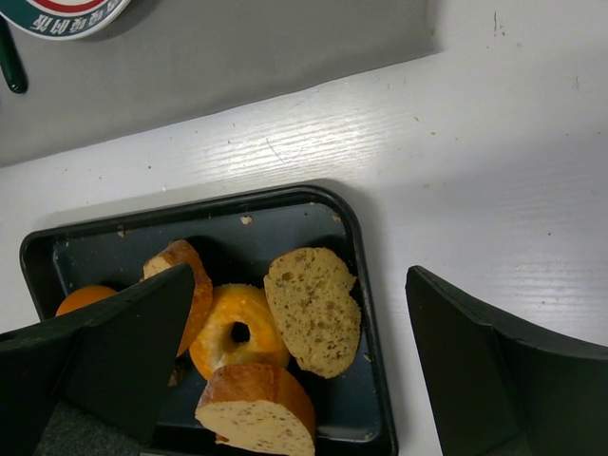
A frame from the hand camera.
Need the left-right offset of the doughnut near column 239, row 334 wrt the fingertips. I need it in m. Maybe 0.054 m left.
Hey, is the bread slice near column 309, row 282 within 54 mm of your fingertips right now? Nope
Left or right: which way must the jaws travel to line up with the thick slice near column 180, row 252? Hmm, left.
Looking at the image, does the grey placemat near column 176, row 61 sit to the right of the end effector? Nope
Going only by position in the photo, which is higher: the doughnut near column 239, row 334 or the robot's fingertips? In the photo, the robot's fingertips appear higher than the doughnut near column 239, row 334.
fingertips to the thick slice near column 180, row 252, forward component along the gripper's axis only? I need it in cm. Looks like 8.6 cm.
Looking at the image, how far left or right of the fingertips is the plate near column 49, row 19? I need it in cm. That's 19.4 cm left.
